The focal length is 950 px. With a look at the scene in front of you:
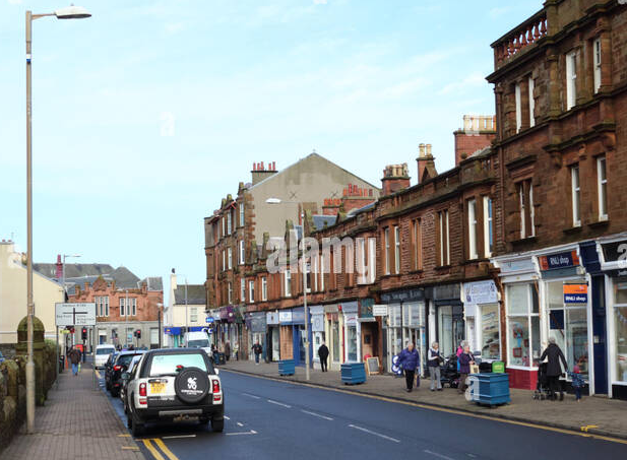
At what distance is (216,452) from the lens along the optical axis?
16.6m

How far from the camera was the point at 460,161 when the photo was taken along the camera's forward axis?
1501 inches

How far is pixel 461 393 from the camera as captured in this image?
1206 inches

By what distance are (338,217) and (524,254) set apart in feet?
85.1

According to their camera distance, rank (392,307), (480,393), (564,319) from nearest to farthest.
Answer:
(480,393) < (564,319) < (392,307)

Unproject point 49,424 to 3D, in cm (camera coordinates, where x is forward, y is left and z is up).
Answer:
(2281, 638, -472)

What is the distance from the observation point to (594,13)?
27.1 meters

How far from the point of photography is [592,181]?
2750 centimetres

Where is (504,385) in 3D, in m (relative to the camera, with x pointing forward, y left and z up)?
(24.90, -5.04, -4.11)

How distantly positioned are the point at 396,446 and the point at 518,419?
18.9ft

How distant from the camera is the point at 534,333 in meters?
31.3

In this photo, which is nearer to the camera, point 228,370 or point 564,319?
point 564,319

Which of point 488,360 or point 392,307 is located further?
point 392,307

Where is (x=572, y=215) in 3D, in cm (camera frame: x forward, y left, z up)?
(2859, -775, 40)

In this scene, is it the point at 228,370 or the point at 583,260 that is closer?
the point at 583,260

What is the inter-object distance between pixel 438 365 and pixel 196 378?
14818 millimetres

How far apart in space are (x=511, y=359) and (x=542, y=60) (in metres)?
10.1

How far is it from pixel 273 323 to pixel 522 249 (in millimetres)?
39490

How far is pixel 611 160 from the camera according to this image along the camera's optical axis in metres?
26.5

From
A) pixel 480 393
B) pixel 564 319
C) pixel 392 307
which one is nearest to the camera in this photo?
pixel 480 393

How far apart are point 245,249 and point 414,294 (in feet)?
121

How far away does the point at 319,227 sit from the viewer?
200 feet

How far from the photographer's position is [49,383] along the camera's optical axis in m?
40.0
